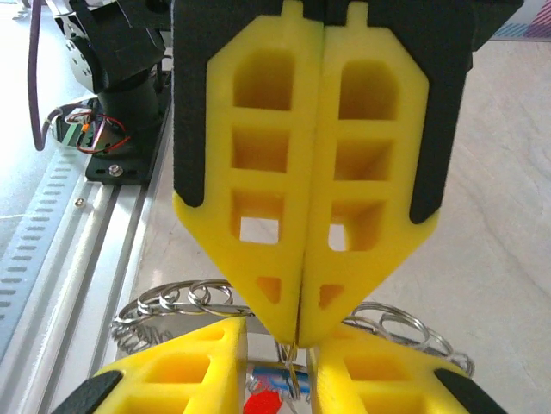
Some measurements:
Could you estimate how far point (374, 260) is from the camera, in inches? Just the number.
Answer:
2.5
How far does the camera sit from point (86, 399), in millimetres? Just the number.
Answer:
56
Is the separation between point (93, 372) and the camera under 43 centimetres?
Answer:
yep
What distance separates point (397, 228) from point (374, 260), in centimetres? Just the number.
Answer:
0.7
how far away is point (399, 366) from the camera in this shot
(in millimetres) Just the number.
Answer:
66
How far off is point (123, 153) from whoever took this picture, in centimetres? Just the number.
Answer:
38.1
